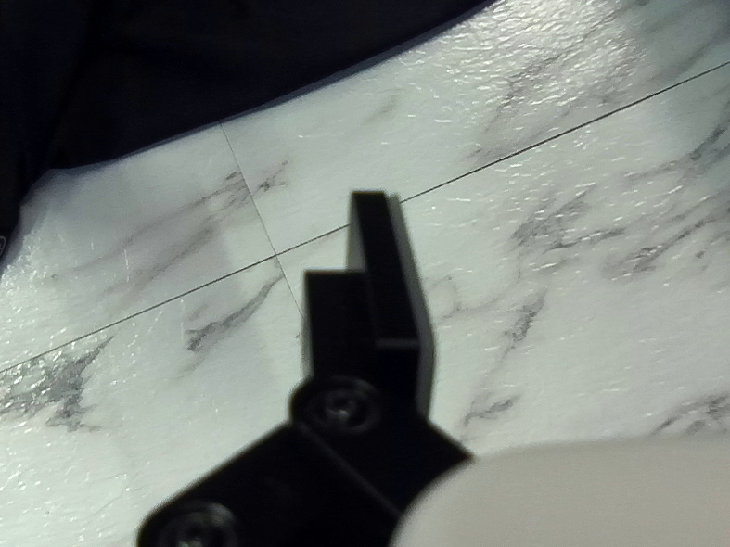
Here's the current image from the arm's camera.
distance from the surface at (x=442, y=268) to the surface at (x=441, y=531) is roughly 19.9 in
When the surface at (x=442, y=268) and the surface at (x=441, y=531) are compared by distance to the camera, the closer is the surface at (x=441, y=531).
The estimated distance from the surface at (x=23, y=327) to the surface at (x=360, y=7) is 10.9 in.
